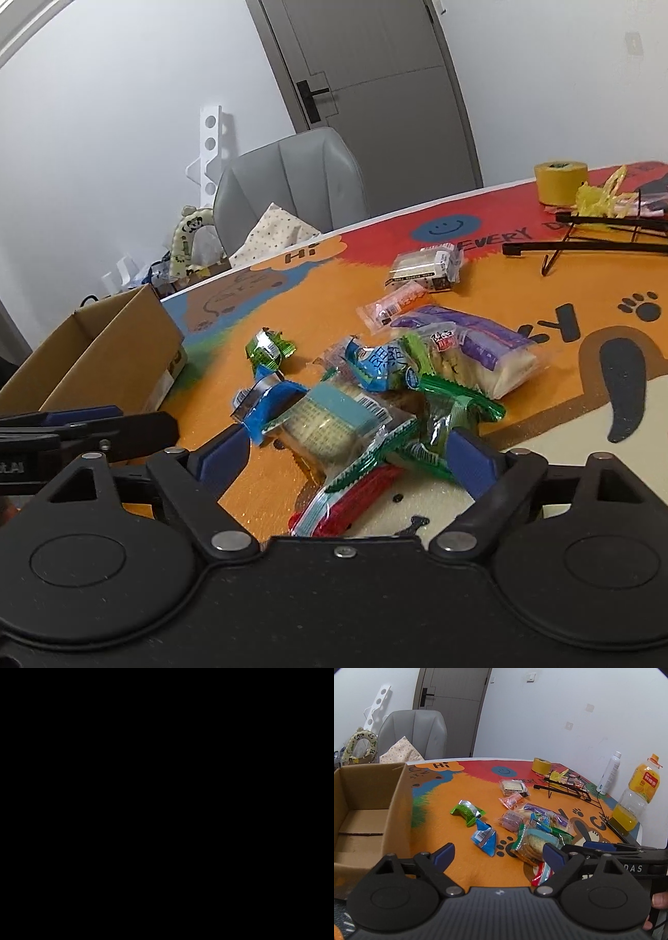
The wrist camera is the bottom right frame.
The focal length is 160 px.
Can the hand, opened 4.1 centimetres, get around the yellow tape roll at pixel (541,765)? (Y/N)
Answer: N
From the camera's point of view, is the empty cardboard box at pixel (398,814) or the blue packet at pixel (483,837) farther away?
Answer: the blue packet
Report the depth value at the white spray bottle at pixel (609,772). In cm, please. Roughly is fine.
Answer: 61 centimetres
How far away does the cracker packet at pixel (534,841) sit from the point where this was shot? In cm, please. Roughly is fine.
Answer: 23 centimetres
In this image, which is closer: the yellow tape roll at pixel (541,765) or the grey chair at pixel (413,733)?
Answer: the yellow tape roll
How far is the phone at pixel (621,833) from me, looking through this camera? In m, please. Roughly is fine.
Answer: 0.39 metres
